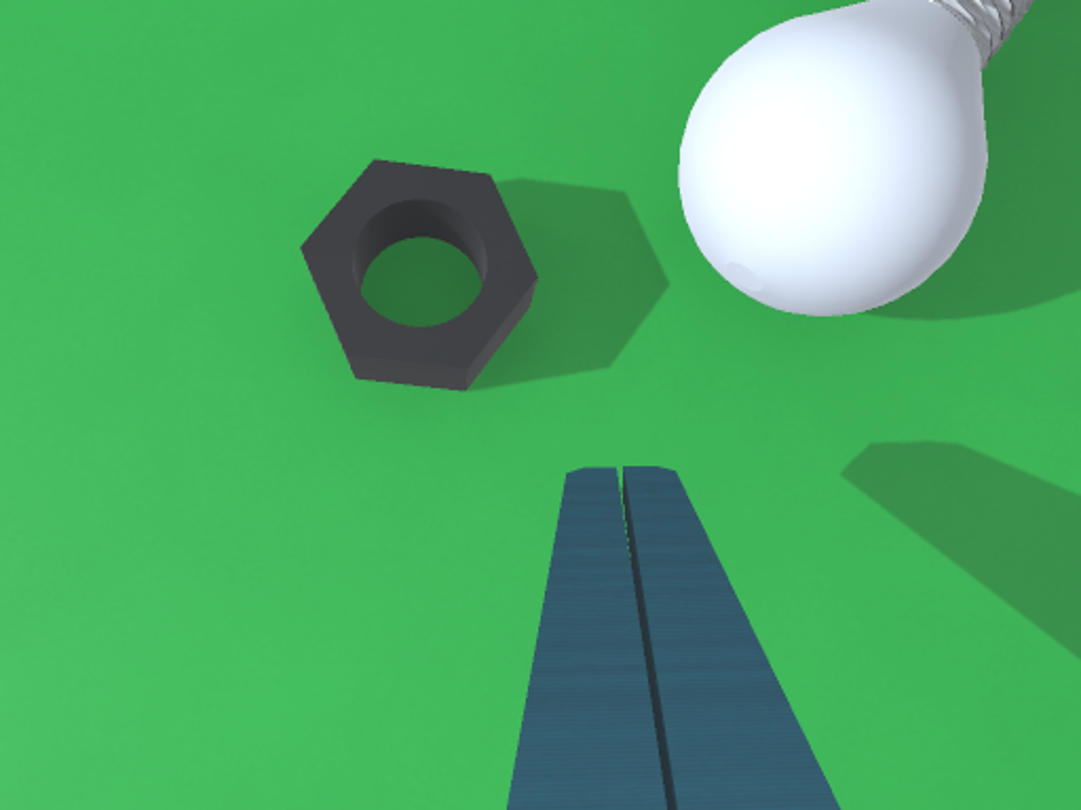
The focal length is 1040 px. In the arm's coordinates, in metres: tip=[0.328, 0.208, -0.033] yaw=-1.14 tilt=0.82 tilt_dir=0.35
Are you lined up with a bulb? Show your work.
Bulb: at (843, 150)
Where the gripper would land if lowered vertically: (583, 507)
Gap right in the image ≈ 0.025 m
Gap up in the image ≈ 0.035 m
Image right, in the arm's axes = (cos(yaw), sin(yaw)) = (cos(-1.14), sin(-1.14)) = (0.418, -0.909)
Image up, in the arm's axes = (-sin(yaw), cos(yaw)) = (0.909, 0.418)
Move = gap right × image right + gap up × image up = 0.025 × (0.418, -0.909) + 0.035 × (0.909, 0.418) = (0.042, -0.008) m
Goal = tip + move = (0.328, 0.208) + (0.042, -0.008) = (0.370, 0.200) m
Distance to move = √(0.042² + (-0.008)²) = 0.043 m
Lined up (within 0.02 m)? 0.043 ≥ 0.02, so no
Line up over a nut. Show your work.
Nut: at (421, 214)
Where the gripper would land if lowered vertically: (583, 507)
Gap right in the image ≈ -0.021 m
Gap up in the image ≈ 0.038 m
Image right, in the arm's axes = (cos(yaw), sin(yaw)) = (cos(-1.14), sin(-1.14)) = (0.418, -0.909)
Image up, in the arm's axes = (-sin(yaw), cos(yaw)) = (0.909, 0.418)
Move = gap right × image right + gap up × image up = -0.021 × (0.418, -0.909) + 0.038 × (0.909, 0.418) = (0.026, 0.035) m
Goal = tip + move = (0.328, 0.208) + (0.026, 0.035) = (0.354, 0.243) m
Distance to move = √(0.026² + 0.035²) = 0.044 m
Lined up before the move (within 0.02 m)? 0.044 ≥ 0.02, so no
